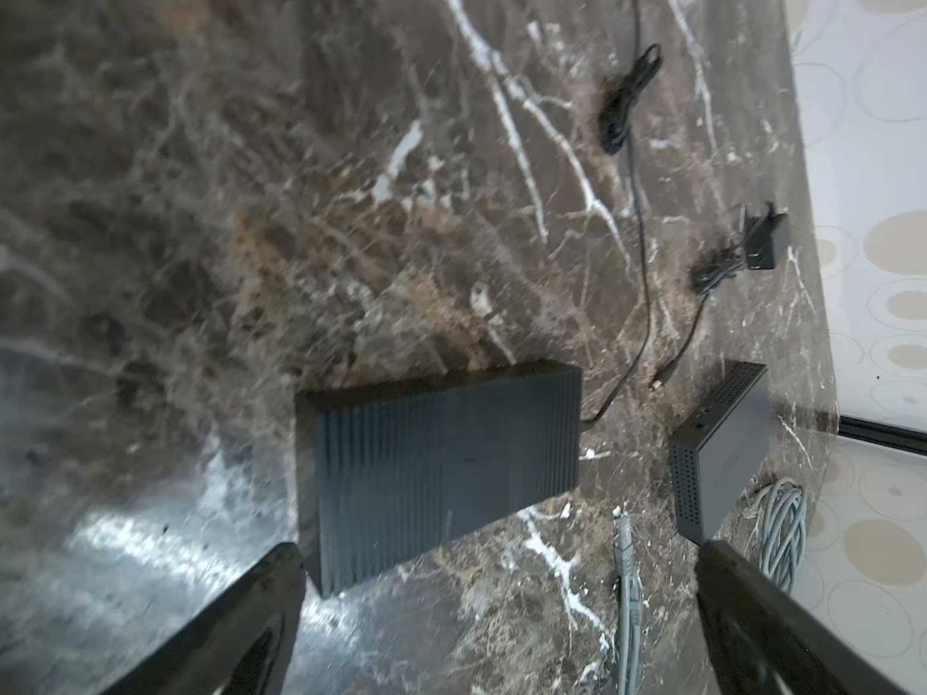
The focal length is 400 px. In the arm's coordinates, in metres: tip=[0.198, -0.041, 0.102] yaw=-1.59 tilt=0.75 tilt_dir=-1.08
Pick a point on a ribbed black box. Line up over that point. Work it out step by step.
Ribbed black box: at (422, 459)
Where the gripper would land: (374, 465)
Gap right in the picture ≈ 0.020 m
Gap up in the picture ≈ -0.005 m
Picture right, in the arm's axes = (cos(yaw), sin(yaw)) = (cos(-1.59), sin(-1.59)) = (-0.019, -1.000)
Picture up, in the arm's axes = (-sin(yaw), cos(yaw)) = (1.000, -0.019)
Move = gap right × picture right + gap up × picture up = 0.020 × (-0.019, -1.000) + (-0.005) × (1.000, -0.019) = (-0.005, -0.020) m
Target = tip + move = (0.198, -0.041) + (-0.005, -0.020) = (0.193, -0.061) m
Distance to move = √((-0.005)² + (-0.020)²) = 0.021 m
Lined up to begin with (within 0.02 m)? 0.021 ≥ 0.02, so no
